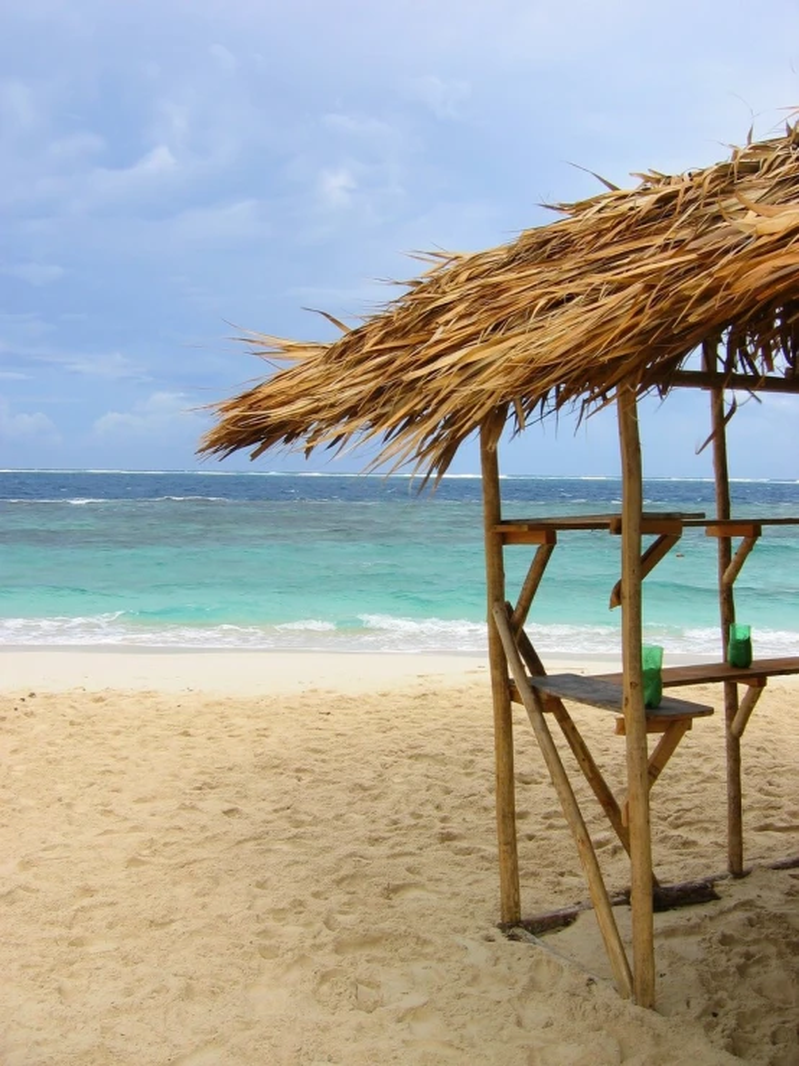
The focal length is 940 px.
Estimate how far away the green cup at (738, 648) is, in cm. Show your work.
Endpoints: (740, 623), (739, 669)
Physical span ≈ 13.2 cm
Span in pixels = sqrt((740 - 739)^2 + (669 - 623)^2) = 46 px
Depth = focal length * physical span / span in pixels = 940 * 13.2 / 46 = 269.7 cm
